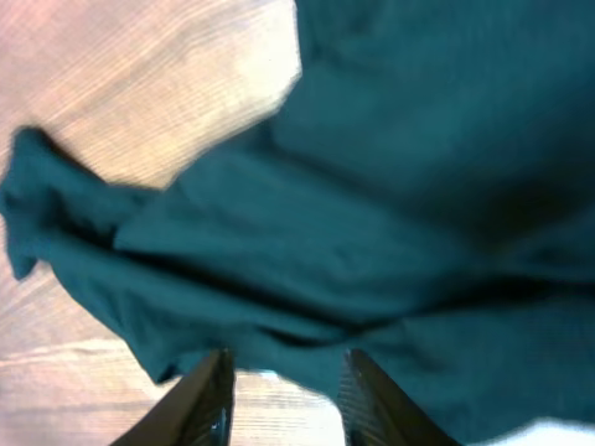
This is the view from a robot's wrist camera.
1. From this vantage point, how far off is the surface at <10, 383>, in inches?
It's roughly 19.3 in from the lens.
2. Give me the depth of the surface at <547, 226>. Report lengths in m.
It's about 0.204 m away.
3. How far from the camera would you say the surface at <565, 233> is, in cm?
The camera is 20.1 cm from the surface at <565, 233>.
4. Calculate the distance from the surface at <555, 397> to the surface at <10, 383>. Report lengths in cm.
Best guess: 57.9 cm.
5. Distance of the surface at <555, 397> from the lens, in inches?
Its depth is about 8.5 in.
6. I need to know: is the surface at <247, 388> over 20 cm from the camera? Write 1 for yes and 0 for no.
1
